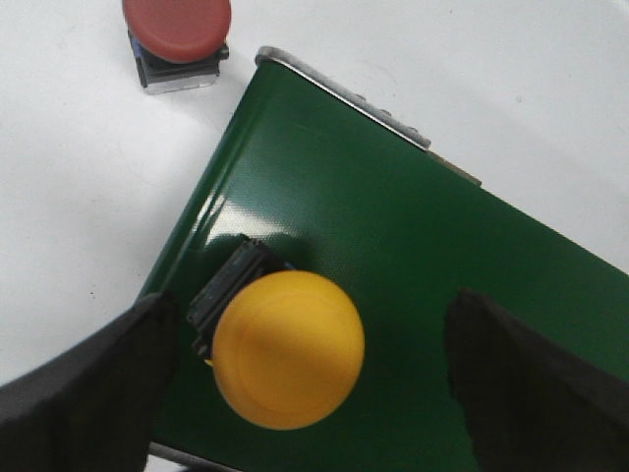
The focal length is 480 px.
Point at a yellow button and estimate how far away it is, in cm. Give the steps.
Position in the image: (289, 341)
Opposite edges: (288, 270), (288, 429)
Span in the image = 429 - 270 = 159 px
Real span: about 4.2 cm
Distance from the camera = focal length * real span / span in the image = 480 * 4.2 / 159 = 12.7 cm
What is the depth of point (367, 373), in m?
0.206
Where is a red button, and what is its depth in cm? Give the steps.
Position in the image: (180, 29)
Opposite edges: (131, 31), (227, 31)
Span in the image = 227 - 131 = 96 px
Real span: about 3.4 cm
Distance from the camera = focal length * real span / span in the image = 480 * 3.4 / 96 = 17.0 cm
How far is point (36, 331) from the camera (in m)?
0.231
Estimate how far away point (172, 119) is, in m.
0.247
